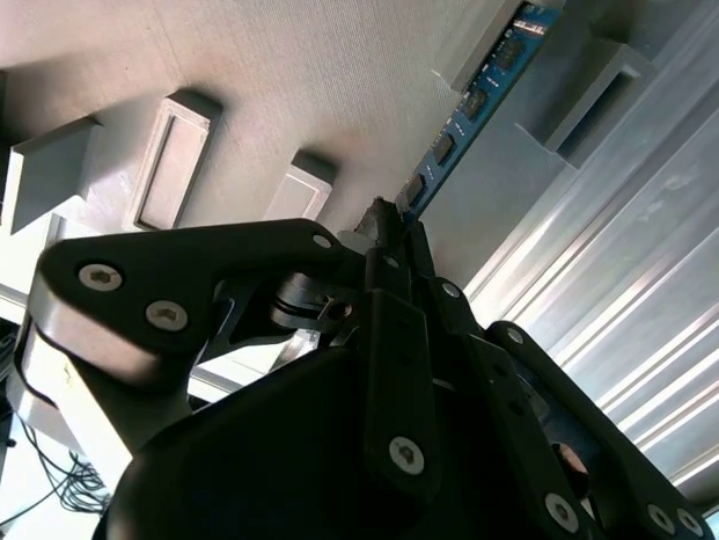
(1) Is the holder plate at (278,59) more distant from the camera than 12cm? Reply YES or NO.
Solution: YES.
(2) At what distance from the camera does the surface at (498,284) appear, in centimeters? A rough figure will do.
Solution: 21cm.
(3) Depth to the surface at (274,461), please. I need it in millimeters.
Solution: 65mm.
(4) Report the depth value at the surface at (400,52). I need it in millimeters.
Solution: 153mm.
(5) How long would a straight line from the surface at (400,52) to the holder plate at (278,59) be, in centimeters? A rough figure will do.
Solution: 4cm.
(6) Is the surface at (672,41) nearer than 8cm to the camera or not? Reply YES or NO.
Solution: NO.
